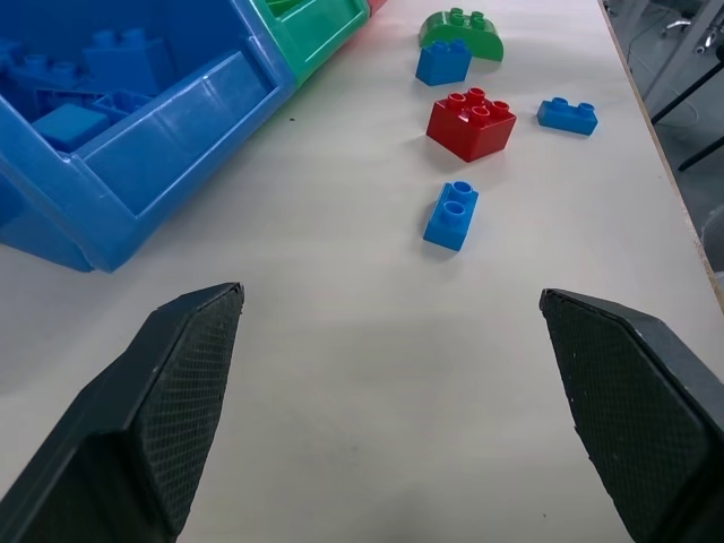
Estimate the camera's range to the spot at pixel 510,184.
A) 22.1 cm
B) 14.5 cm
A)

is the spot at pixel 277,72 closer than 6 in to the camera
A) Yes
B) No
B)

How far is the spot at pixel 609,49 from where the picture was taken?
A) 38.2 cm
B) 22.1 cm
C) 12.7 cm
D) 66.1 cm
A)

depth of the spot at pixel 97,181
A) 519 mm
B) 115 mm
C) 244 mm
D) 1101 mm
B)

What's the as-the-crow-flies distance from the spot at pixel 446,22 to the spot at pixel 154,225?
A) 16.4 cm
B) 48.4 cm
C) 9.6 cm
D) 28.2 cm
D)

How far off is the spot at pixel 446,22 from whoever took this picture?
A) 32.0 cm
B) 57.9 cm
A)

